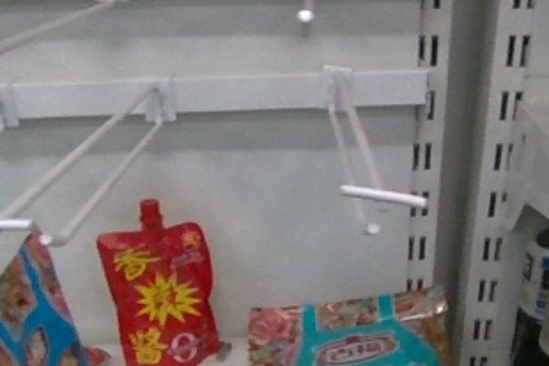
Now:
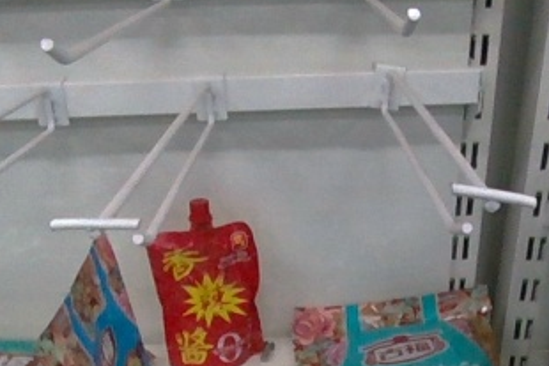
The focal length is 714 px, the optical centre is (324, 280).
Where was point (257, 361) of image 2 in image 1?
[213, 361]
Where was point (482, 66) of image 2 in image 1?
[432, 67]
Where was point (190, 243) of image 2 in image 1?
[142, 243]
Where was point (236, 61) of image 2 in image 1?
[184, 62]
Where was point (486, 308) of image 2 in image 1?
[441, 309]
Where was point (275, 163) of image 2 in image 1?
[227, 164]
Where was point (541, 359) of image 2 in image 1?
[500, 360]
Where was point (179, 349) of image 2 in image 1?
[134, 348]
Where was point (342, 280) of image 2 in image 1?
[299, 280]
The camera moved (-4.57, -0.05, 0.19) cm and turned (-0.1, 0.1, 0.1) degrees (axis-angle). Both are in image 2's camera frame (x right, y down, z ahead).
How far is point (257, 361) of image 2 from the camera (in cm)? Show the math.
Same point in image 1: (213, 361)
Lens distortion: small
With the camera's turn undone = (213, 361) rotated by (0.1, -0.1, -0.1) degrees = (212, 360)
Disparity in x = 212 - 257 = -45 px
Pixels from centre = 212 - 324 = -112 px
Depth = (focal length * move right - pixels from centre * move ahead) / disparity = (714 * (-4.57) - (-112) * 0.19) / (-45) = (-3262.98 - (-21.28)) / (-45) = -3241.7 / (-45) = 72.0 cm
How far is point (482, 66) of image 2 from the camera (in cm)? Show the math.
Same point in image 1: (432, 67)
Lens distortion: small
With the camera's turn undone = (432, 67) rotated by (0.1, -0.1, -0.1) degrees = (430, 66)
Disparity in x = 430 - 482 = -52 px
Pixels from centre = 430 - 324 = 106 px
Depth = (focal length * move right - pixels from centre * move ahead) / disparity = (714 * (-4.57) - 106 * 0.19) / (-52) = (-3262.98 - 20.14) / (-52) = -3283.12 / (-52) = 63.1 cm
